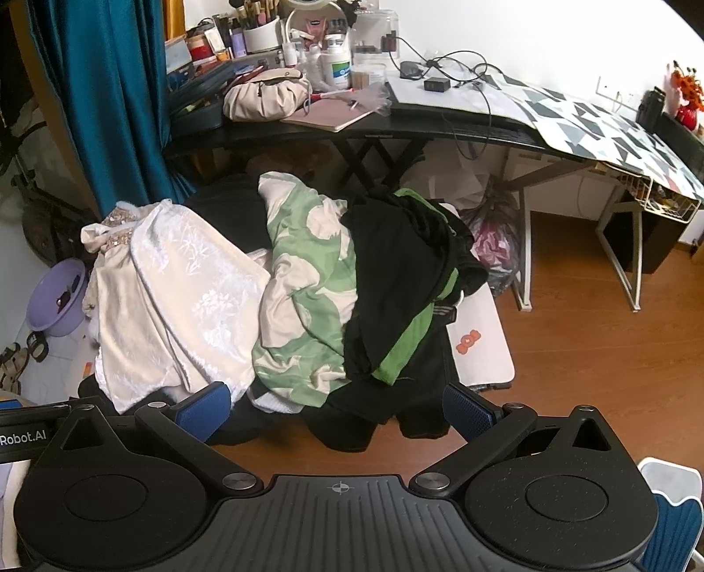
- From the camera, how far is the surface at (270,118)? A rough figure will do.
- Roughly 69 centimetres.
- Is the surface at (556,175) nearer the camera than the surface at (155,263) is? (yes/no)
- no
- Work out how far the surface at (460,148) is from the camera's viewpoint. A rough figure will do.
- The surface at (460,148) sits about 96 centimetres away.
